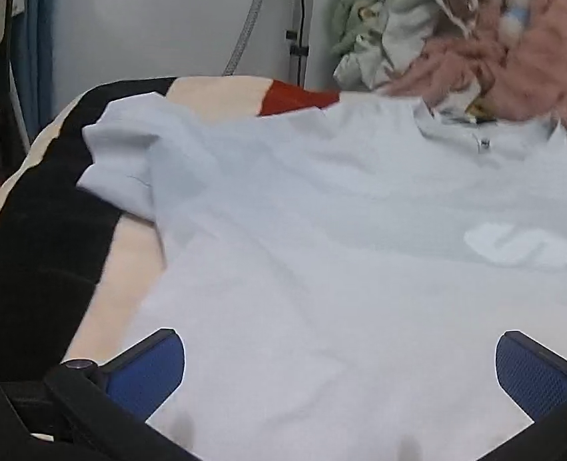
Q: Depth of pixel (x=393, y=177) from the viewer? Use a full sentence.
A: The z-distance from the camera to pixel (x=393, y=177) is 46.3 cm.
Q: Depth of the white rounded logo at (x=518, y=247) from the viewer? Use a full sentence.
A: The z-distance from the camera to the white rounded logo at (x=518, y=247) is 39.3 cm.
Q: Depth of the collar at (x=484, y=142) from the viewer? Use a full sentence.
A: The z-distance from the camera to the collar at (x=484, y=142) is 52.2 cm.
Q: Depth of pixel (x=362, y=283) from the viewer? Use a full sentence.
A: The z-distance from the camera to pixel (x=362, y=283) is 34.0 cm.
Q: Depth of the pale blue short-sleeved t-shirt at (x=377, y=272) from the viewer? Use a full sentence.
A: The z-distance from the camera to the pale blue short-sleeved t-shirt at (x=377, y=272) is 35.1 cm.
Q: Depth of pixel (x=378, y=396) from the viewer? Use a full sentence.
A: The z-distance from the camera to pixel (x=378, y=396) is 26.5 cm.
